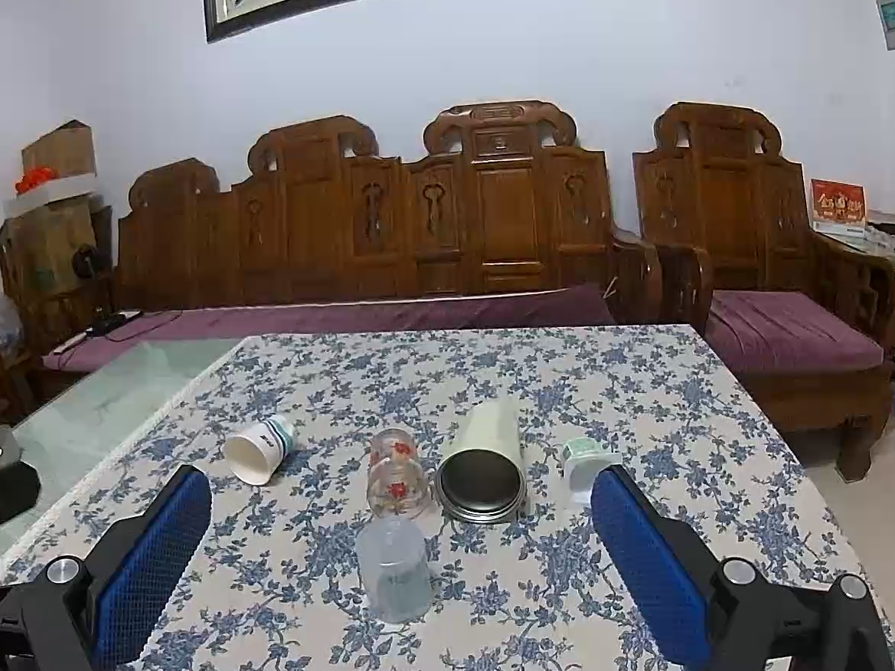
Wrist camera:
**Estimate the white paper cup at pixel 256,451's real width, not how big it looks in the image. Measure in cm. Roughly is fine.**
6 cm

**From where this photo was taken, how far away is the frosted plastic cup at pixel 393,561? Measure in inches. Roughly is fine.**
13 in

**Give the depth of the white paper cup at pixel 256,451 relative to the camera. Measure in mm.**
543 mm

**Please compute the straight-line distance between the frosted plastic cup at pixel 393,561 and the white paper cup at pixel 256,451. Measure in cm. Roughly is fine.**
27 cm

